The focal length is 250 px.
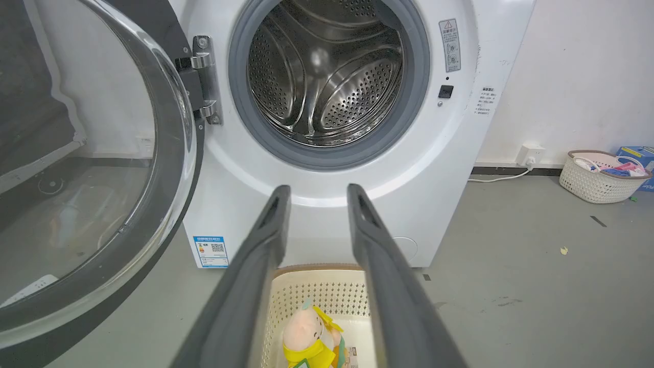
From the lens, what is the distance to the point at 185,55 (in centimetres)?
34.4

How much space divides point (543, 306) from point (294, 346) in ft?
2.127

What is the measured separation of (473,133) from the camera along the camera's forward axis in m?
0.455

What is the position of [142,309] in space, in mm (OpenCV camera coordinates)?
(-413, 301, 556)

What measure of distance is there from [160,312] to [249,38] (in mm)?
605

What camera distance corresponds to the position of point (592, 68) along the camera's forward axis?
910 millimetres

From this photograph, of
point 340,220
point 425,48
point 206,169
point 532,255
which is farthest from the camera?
point 532,255

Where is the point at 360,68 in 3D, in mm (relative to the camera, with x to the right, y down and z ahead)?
(112, -327, 737)

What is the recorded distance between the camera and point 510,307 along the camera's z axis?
60.1 centimetres

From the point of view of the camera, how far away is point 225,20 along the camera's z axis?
366 mm

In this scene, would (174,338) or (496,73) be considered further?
(174,338)

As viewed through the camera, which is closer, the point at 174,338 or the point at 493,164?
the point at 174,338

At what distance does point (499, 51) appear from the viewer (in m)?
0.384

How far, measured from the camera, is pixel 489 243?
2.583ft

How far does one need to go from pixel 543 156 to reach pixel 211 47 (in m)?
1.412

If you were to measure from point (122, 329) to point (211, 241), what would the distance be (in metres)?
0.257

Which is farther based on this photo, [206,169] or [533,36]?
[533,36]

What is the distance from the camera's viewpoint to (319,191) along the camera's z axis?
1.738ft

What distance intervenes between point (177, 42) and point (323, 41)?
0.481 metres

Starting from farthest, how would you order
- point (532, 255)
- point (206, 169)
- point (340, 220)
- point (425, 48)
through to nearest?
point (532, 255) → point (340, 220) → point (206, 169) → point (425, 48)

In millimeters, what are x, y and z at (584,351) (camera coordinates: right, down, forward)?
(584, 387, 508)

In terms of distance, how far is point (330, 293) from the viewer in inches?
20.91

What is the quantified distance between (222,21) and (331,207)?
15.02 inches
